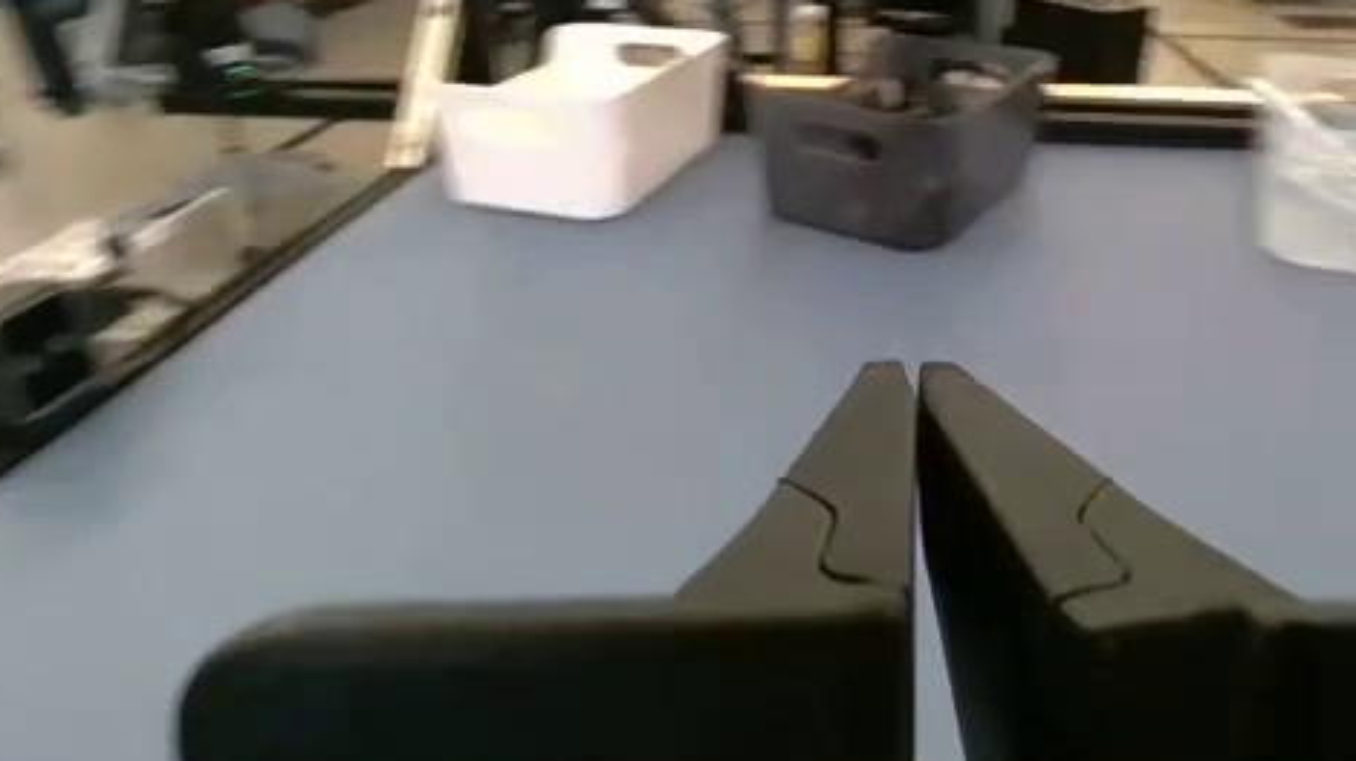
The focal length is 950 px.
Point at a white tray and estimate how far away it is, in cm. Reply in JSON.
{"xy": [576, 120], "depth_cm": 55.4}
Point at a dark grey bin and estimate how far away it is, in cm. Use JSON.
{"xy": [900, 157], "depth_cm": 51.7}
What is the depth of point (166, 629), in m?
0.290
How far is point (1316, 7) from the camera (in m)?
4.581
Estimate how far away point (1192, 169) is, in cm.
68.9
